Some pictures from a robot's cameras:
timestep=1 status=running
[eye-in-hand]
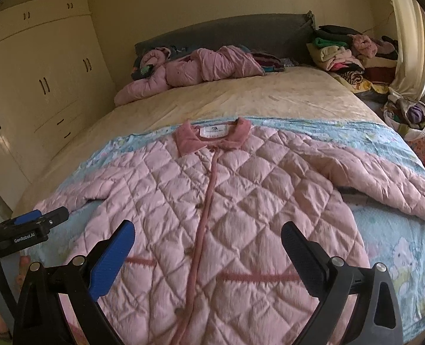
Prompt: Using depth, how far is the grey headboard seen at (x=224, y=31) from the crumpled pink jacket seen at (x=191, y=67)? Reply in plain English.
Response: The direct distance between the grey headboard seen at (x=224, y=31) and the crumpled pink jacket seen at (x=191, y=67) works out to 0.796 meters.

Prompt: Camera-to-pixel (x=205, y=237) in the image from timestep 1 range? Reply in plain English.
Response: The picture puts pixel (x=205, y=237) in the image from timestep 1 at a depth of 0.276 meters.

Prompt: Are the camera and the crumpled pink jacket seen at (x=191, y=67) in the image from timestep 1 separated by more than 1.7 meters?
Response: No.

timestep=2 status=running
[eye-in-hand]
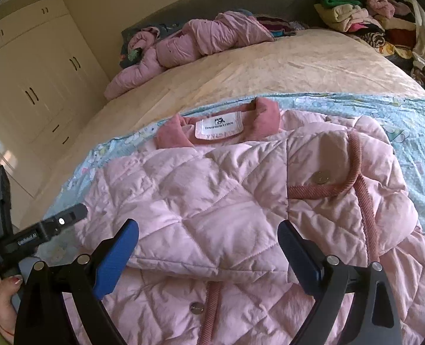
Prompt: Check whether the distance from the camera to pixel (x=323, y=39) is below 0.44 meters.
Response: No.

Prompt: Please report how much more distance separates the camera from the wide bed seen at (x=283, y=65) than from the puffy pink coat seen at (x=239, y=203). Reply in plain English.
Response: Subtracting the depth of the puffy pink coat seen at (x=239, y=203) from that of the wide bed seen at (x=283, y=65) gives 0.373 meters.

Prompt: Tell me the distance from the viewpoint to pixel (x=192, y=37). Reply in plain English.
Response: The camera depth at pixel (x=192, y=37) is 0.938 meters.

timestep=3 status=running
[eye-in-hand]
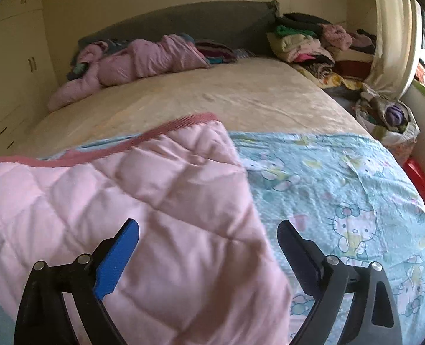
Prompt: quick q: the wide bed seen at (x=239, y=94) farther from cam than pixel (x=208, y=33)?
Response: No.

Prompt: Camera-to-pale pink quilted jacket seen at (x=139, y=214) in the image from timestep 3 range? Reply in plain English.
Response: By my estimate, the pale pink quilted jacket seen at (x=139, y=214) in the image from timestep 3 is 0.146 meters from the camera.

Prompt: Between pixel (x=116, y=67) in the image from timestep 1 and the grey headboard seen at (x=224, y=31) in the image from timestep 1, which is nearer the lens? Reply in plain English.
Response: Of the grey headboard seen at (x=224, y=31) in the image from timestep 1 and pixel (x=116, y=67) in the image from timestep 1, the lower depth value goes to the grey headboard seen at (x=224, y=31) in the image from timestep 1.

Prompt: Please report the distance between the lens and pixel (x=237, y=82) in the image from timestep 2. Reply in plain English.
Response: Pixel (x=237, y=82) in the image from timestep 2 has a depth from the camera of 0.521 meters.

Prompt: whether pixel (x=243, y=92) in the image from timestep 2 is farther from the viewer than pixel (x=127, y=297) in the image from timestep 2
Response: Yes.

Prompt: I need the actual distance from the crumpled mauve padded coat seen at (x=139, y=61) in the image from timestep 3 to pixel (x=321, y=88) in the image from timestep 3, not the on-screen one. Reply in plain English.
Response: The straight-line distance between the crumpled mauve padded coat seen at (x=139, y=61) in the image from timestep 3 and pixel (x=321, y=88) in the image from timestep 3 is 1.278 meters.

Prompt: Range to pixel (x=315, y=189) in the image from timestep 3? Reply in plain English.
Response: Looking through the camera, pixel (x=315, y=189) in the image from timestep 3 is about 0.265 meters away.

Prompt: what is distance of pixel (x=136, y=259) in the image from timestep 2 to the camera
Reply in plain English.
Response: Pixel (x=136, y=259) in the image from timestep 2 lies at roughly 0.149 meters from the camera.

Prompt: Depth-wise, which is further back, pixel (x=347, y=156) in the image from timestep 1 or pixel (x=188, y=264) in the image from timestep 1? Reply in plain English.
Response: Depth comparison of pixel (x=347, y=156) in the image from timestep 1 and pixel (x=188, y=264) in the image from timestep 1: the farther is pixel (x=347, y=156) in the image from timestep 1.

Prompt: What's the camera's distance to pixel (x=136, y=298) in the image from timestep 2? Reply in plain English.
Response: Measured from the camera, pixel (x=136, y=298) in the image from timestep 2 is 0.159 meters away.

